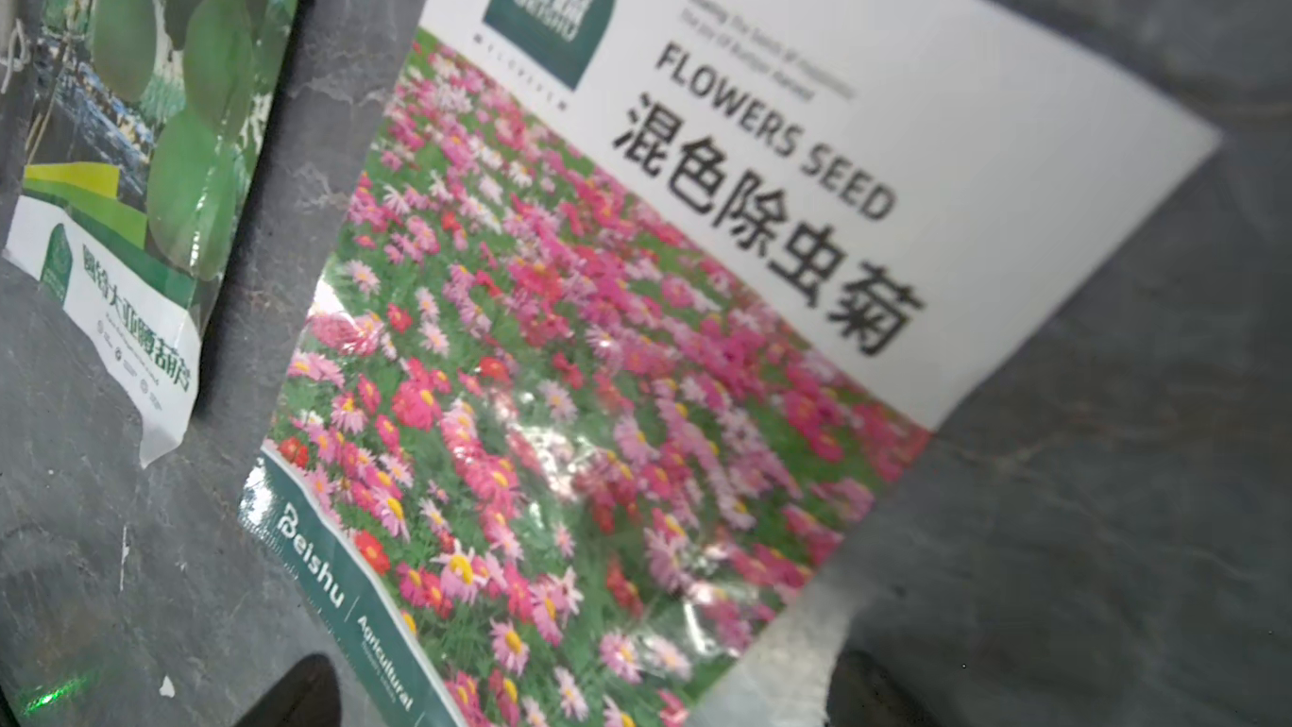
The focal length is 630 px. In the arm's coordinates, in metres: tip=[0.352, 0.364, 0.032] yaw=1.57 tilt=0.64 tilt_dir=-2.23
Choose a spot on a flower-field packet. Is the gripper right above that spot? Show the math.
Flower-field packet: at (586, 346)
Going straight down, the gripper lands at: (641, 629)
Offset right in the image ≈ -0.012 m
Offset up in the image ≈ 0.045 m
Image right, in the arm's axes = (cos(yaw), sin(yaw)) = (cos(1.57), sin(1.57)) = (0.001, 1.000)
Image up, in the arm's axes = (-sin(yaw), cos(yaw)) = (-1.000, 0.001)
Move = offset right × image right + offset up × image up = -0.012 × (0.001, 1.000) + 0.045 × (-1.000, 0.001) = (-0.045, -0.012) m
New position = tip + move = (0.352, 0.364) + (-0.045, -0.012) = (0.307, 0.352) m
Distance to move = √((-0.045)² + (-0.012)²) = 0.047 m
Lined up (within 0.02 m)? 0.047 ≥ 0.02, so no
